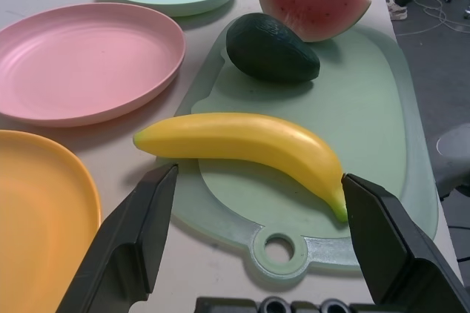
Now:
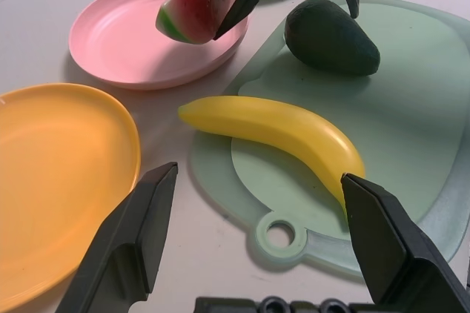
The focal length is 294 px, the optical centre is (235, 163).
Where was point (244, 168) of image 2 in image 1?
[220, 188]
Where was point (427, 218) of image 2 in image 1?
[405, 199]
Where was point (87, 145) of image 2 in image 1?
[20, 200]
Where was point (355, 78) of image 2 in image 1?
[300, 84]
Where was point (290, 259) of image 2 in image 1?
[296, 273]
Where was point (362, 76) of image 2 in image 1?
[305, 81]
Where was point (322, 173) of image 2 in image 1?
[304, 175]
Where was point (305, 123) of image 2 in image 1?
[276, 129]
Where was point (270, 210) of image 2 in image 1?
[260, 225]
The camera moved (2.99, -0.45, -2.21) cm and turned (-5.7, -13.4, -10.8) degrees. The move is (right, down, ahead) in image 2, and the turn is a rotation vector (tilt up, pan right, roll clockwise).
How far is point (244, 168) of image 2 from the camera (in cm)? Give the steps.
Same point in image 1: (220, 188)
Lens distortion: small
Corrected for the turn = (220, 188) rotated by (5.7, 13.4, 10.8) degrees = (287, 162)
Shift in x = 287 - 244 = 43 px
Pixels from centre = 287 - 235 = 52 px
Depth = (focal length * move right - pixels from centre * move ahead) / shift = (294 * 2.99 - 52 * (-2.21)) / 43 = (879.06 - (-114.92)) / 43 = 993.98 / 43 = 23.1 cm
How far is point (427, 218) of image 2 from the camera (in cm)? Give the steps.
Same point in image 1: (405, 199)
Lens distortion: small
Corrected for the turn = (405, 199) rotated by (5.7, 13.4, 10.8) degrees = (500, 217)
Shift in x = 500 - 427 = 73 px
Pixels from centre = 500 - 235 = 265 px
Depth = (focal length * move right - pixels from centre * move ahead) / shift = (294 * 2.99 - 265 * (-2.21)) / 73 = (879.06 - (-585.65)) / 73 = 1464.71 / 73 = 20.1 cm
